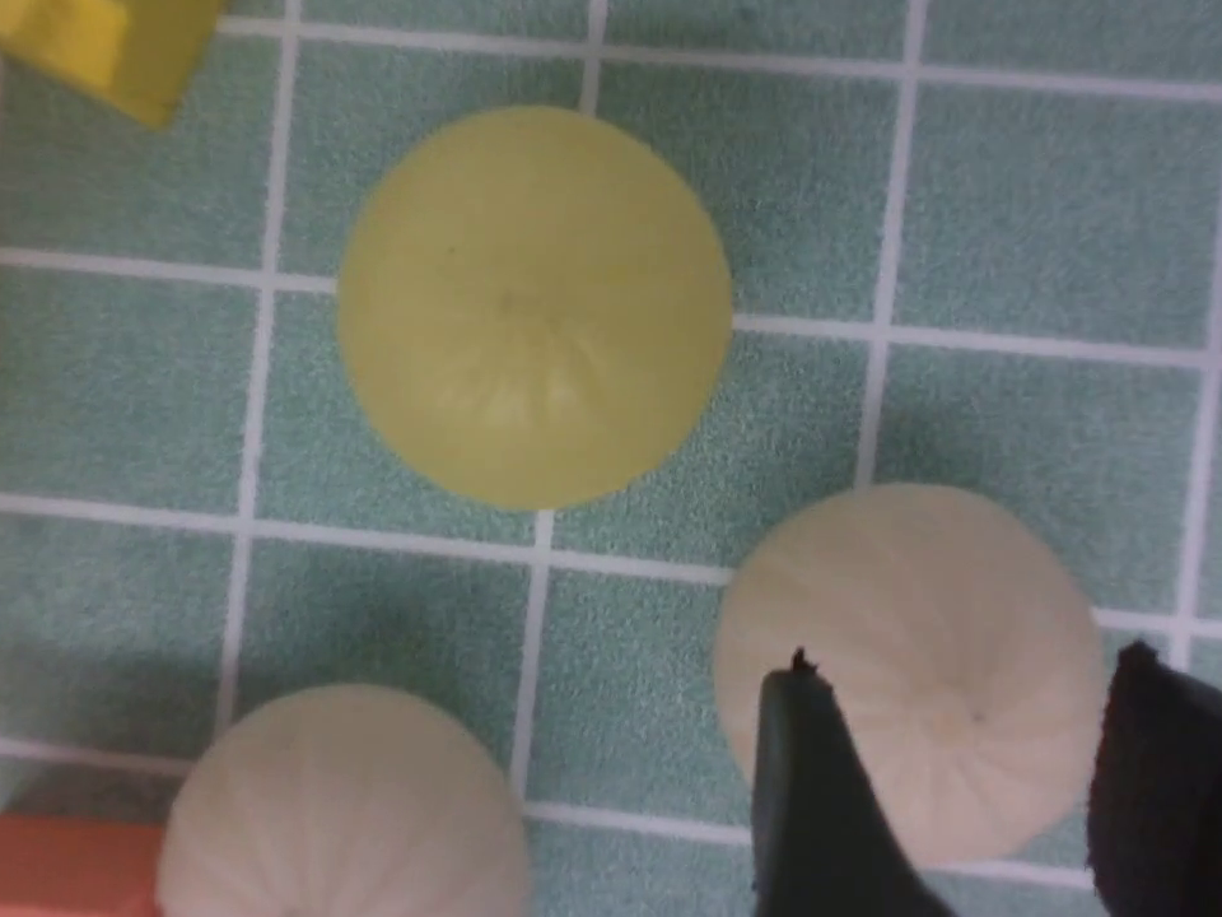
the yellow bun, width
(Unit: centimeters) Round it.
=> 5
Tell me how far into the scene the yellow bun sits, measured from the camera. (Unit: centimeters) Round it.
=> 15
